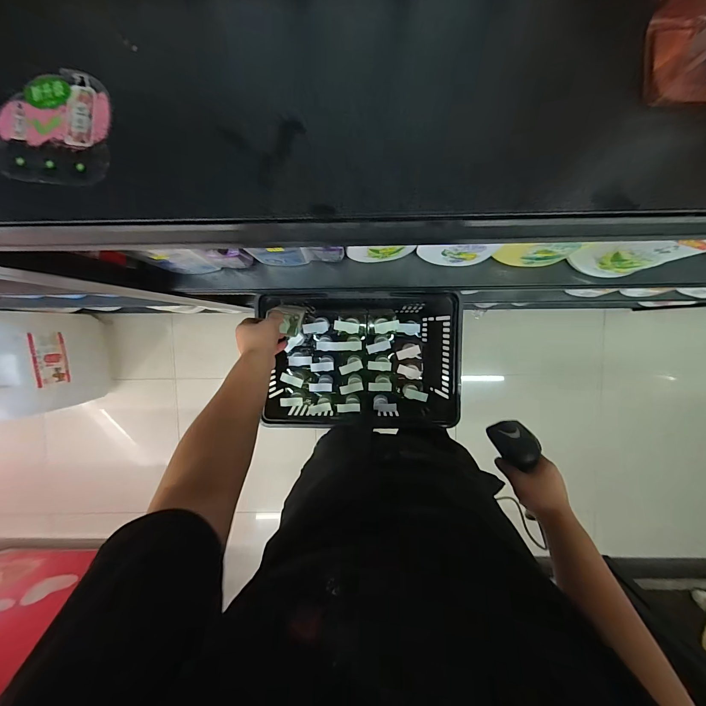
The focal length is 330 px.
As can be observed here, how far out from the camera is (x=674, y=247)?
37.2cm

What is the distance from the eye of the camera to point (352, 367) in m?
0.79

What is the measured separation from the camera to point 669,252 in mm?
387

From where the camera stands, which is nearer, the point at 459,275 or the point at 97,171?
the point at 97,171

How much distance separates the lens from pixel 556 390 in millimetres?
1582

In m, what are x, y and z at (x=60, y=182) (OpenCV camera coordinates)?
(-0.174, -0.102, 0.197)

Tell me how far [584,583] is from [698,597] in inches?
55.58

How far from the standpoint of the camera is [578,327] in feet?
4.69

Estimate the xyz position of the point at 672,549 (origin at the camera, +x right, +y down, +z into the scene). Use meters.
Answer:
(1.333, 0.818, 1.382)

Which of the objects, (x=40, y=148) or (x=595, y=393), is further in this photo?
(x=595, y=393)

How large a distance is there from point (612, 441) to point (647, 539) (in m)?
0.41

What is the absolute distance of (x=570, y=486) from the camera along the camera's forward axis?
1544mm

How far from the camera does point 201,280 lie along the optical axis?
1.772 feet

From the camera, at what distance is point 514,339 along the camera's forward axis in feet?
5.28

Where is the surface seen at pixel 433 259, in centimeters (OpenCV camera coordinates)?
(12.3, -14.3, 50.6)

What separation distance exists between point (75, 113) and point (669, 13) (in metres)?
0.34

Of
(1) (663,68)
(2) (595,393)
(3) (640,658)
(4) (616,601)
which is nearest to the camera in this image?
(1) (663,68)

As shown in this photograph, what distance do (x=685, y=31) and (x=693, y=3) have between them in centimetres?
1.2

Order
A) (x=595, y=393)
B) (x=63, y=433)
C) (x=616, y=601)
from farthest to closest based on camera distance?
(x=63, y=433) → (x=595, y=393) → (x=616, y=601)

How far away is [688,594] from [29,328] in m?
2.53

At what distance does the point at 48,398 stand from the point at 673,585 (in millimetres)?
2391

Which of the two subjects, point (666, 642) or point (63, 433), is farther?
point (63, 433)

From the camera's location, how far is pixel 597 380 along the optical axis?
4.688 feet
